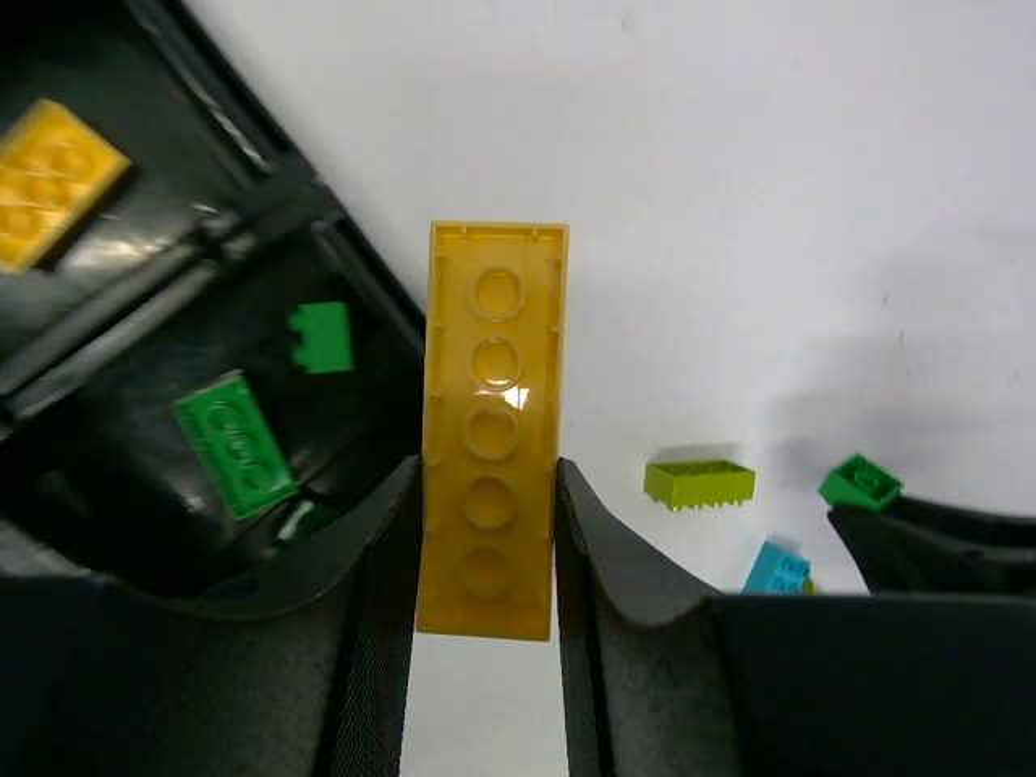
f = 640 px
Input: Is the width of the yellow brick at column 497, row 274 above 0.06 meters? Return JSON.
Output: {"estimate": false}
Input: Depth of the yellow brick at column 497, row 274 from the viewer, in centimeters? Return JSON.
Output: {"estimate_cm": 13.7}
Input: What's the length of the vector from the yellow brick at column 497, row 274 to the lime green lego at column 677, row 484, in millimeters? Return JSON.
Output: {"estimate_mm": 276}
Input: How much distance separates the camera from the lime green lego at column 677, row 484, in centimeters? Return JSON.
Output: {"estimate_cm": 38.0}
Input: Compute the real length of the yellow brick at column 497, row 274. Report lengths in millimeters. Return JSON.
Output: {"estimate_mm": 91}
